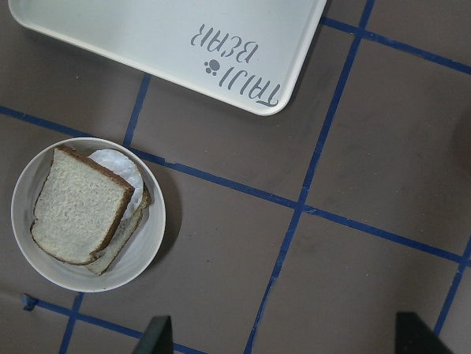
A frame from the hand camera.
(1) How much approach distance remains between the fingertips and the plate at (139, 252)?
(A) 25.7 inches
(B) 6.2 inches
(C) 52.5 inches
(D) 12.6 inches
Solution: (D)
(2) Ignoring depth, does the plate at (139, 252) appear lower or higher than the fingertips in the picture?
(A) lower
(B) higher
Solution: (B)
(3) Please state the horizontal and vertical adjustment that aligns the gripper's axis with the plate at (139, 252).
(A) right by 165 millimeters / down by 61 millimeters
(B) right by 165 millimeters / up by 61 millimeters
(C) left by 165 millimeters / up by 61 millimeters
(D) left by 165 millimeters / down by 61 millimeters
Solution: (D)
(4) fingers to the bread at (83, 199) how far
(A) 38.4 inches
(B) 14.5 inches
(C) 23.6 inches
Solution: (B)
